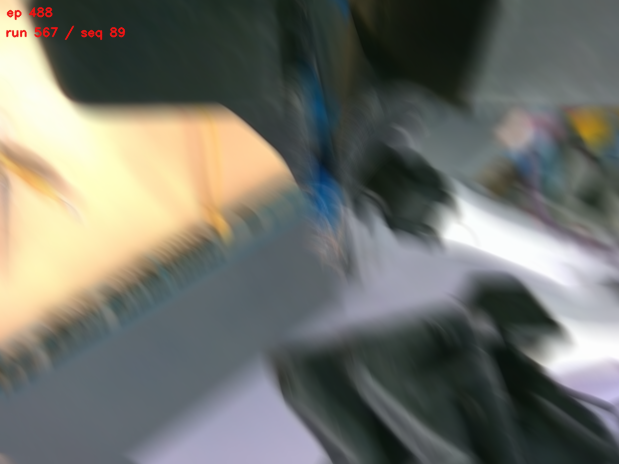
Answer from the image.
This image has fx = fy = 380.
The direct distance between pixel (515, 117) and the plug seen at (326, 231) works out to 820 millimetres.
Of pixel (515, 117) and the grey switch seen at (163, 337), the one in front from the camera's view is the grey switch seen at (163, 337).
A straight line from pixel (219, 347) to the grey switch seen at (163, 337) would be 94 millimetres long.
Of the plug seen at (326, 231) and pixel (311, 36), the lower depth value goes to pixel (311, 36).
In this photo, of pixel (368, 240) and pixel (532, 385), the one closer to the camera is pixel (532, 385).
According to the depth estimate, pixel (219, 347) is 498 millimetres from the camera.
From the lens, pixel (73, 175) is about 309 millimetres away.
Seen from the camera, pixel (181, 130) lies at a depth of 347 millimetres.
